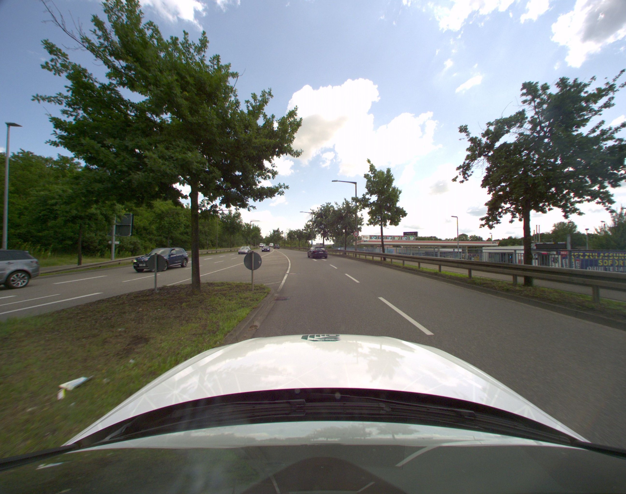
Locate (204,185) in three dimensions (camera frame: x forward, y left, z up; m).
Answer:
(5.60, 2.70, 1.42)

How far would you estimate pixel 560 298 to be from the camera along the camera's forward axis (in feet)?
17.3

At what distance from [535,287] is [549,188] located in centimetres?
352

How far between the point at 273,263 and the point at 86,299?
14.2 m

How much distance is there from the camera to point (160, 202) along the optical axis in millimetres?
8006

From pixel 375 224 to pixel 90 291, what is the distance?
18.8 m

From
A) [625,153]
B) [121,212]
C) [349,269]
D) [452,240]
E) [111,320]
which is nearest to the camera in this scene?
[111,320]

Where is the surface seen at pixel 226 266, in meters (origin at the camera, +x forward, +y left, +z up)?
(19.73, 7.66, -1.75)

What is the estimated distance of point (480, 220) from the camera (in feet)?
31.5

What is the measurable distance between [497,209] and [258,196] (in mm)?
9132

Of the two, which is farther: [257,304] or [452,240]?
[452,240]

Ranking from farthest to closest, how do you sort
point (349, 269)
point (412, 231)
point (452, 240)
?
point (412, 231)
point (452, 240)
point (349, 269)

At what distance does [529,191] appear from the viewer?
279 inches

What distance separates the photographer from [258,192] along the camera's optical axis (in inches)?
336

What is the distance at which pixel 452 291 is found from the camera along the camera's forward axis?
7.41m

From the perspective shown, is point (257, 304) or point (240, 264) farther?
point (240, 264)

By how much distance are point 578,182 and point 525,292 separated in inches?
143

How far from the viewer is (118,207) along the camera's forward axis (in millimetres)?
18916

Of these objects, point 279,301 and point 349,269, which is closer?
point 279,301

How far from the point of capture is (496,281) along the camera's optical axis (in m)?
8.16

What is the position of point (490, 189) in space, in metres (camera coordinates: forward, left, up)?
(8.57, -6.32, 2.04)

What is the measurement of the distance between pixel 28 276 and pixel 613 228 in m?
42.8

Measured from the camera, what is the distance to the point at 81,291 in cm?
954
